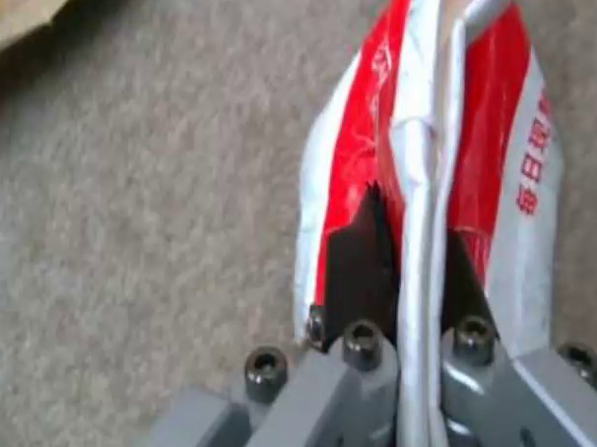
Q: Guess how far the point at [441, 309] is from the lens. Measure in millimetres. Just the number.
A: 98
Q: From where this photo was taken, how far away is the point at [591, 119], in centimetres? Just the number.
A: 15
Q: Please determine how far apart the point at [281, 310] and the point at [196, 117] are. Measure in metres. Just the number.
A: 0.09
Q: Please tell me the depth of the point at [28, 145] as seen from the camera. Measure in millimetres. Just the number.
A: 249
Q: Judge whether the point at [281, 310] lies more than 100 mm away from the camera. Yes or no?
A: Yes.
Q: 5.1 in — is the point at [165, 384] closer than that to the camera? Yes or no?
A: No.
